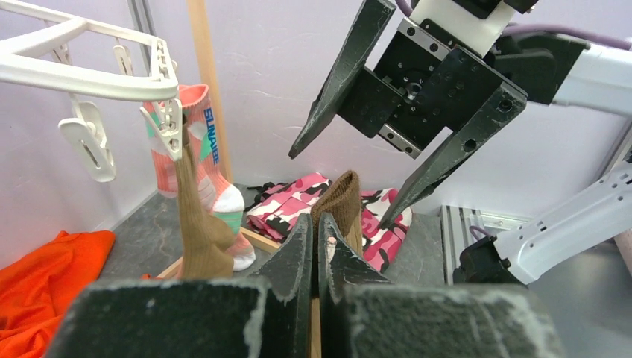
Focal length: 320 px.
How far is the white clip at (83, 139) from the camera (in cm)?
19.2
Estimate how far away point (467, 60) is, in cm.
21.5
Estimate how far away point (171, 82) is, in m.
0.23
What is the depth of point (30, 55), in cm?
22.6
